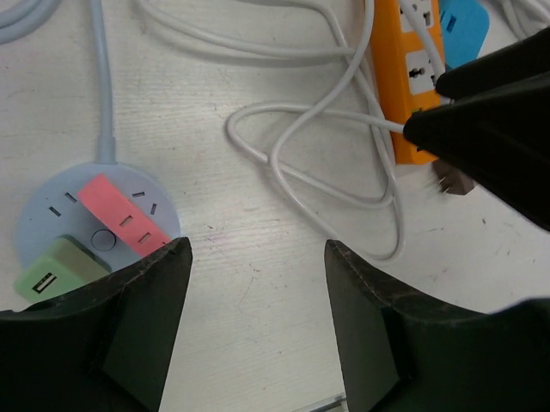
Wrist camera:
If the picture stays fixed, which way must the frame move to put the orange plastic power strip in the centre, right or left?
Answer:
right
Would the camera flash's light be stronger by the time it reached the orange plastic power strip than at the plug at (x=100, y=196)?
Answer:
no
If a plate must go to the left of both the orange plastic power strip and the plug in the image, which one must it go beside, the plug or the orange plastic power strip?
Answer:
the plug
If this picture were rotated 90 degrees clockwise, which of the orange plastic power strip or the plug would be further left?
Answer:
the plug
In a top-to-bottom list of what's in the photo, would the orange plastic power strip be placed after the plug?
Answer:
no
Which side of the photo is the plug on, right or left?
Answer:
left
